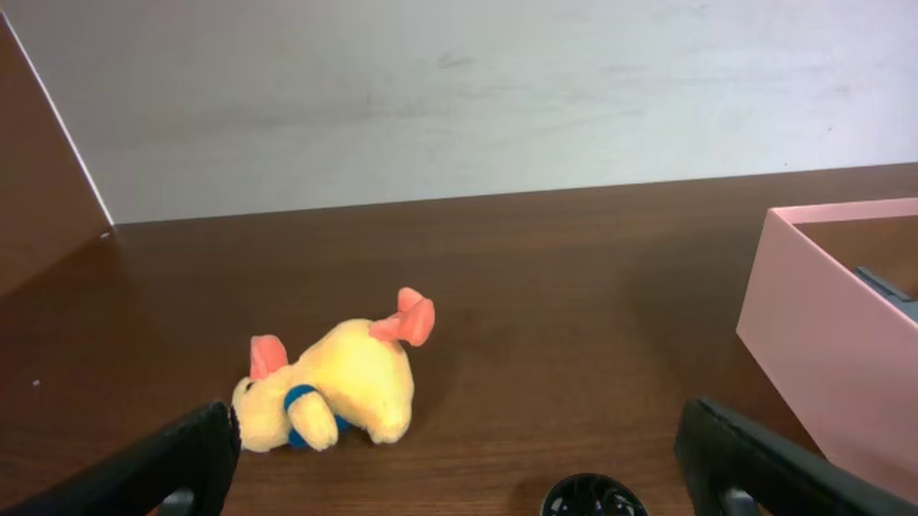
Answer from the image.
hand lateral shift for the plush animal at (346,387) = left by 7.0 centimeters
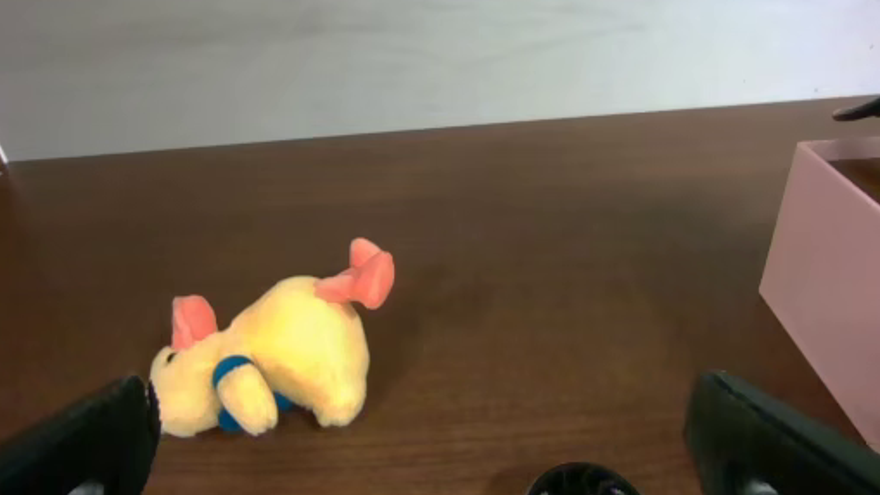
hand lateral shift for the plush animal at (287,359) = left by 6.9 centimeters
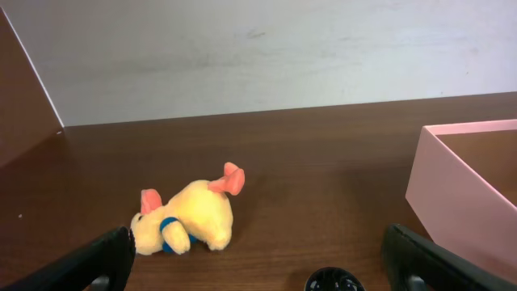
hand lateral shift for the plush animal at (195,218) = left by 6.9 centimeters
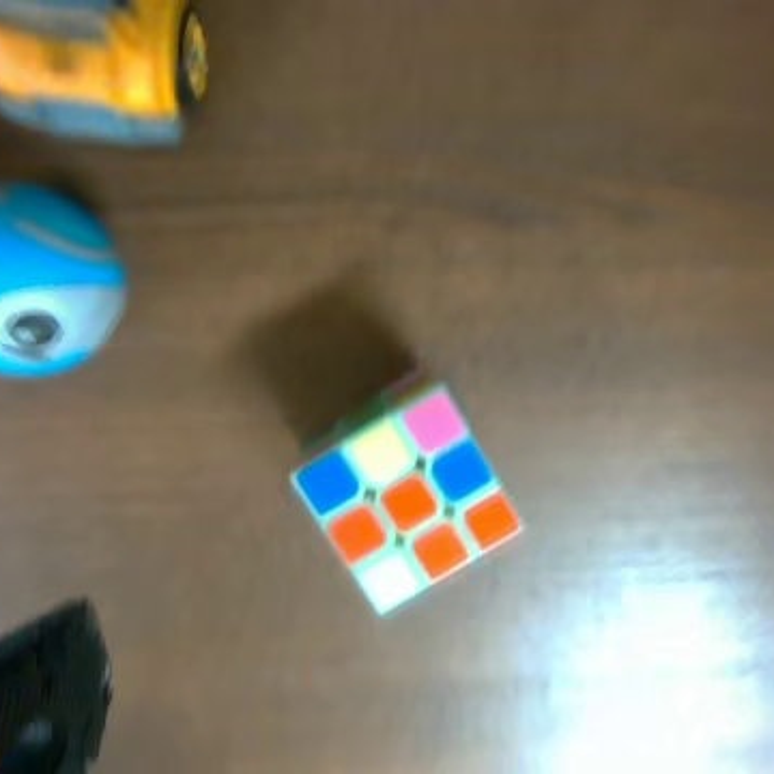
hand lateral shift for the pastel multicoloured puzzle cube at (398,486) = left by 1.4 centimeters
